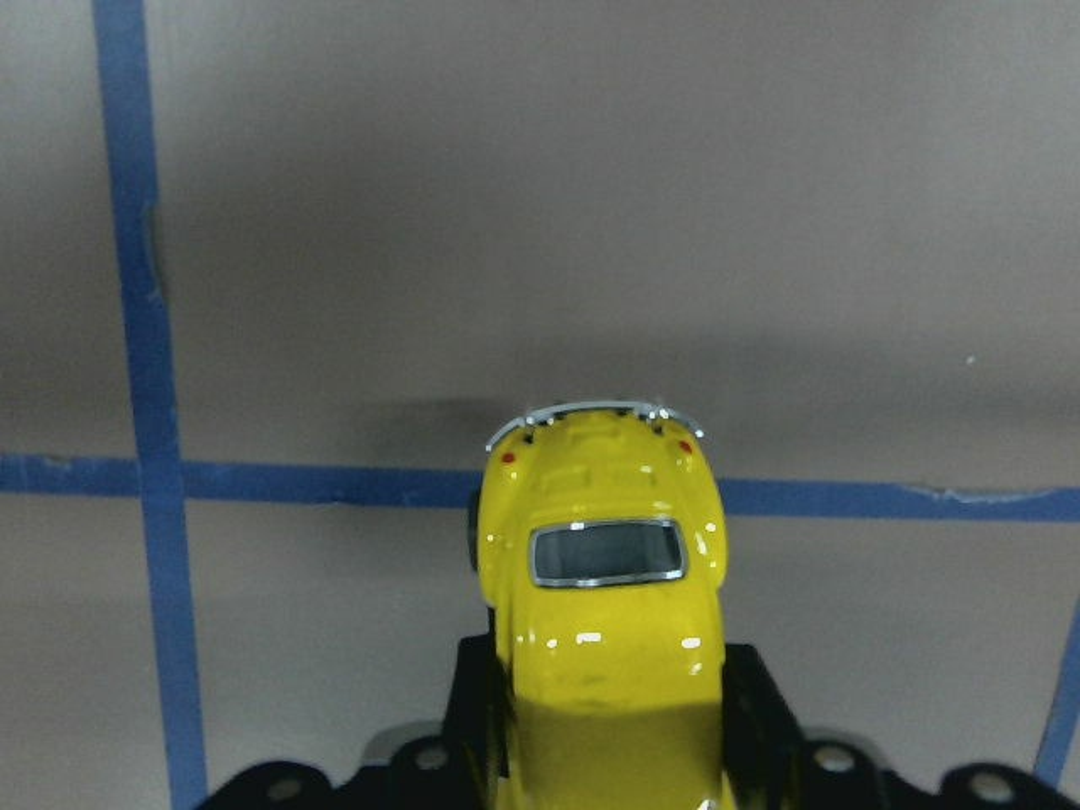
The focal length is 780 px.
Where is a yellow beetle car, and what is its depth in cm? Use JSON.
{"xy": [601, 540], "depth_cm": 13.5}
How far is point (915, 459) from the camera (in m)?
0.199
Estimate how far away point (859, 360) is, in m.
0.190
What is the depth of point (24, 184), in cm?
16.8
